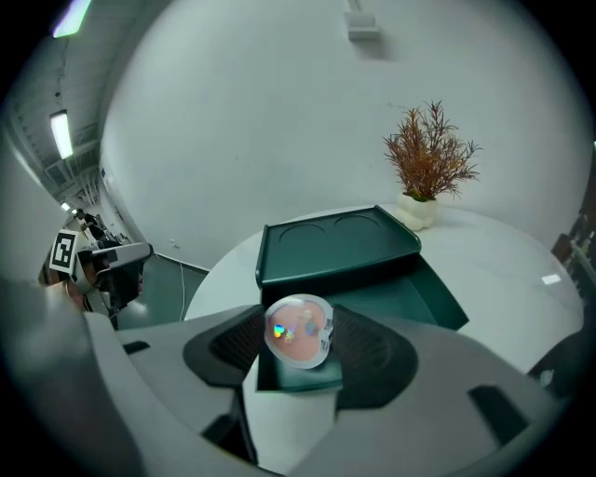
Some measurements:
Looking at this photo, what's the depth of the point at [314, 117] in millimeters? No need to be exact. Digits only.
350
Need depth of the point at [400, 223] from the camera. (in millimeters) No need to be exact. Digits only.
206
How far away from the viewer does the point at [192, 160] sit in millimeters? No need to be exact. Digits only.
555
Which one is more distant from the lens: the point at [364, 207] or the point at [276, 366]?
point at [364, 207]
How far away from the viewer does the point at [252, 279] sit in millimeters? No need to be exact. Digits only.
269
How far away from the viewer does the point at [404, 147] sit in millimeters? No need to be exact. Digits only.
242
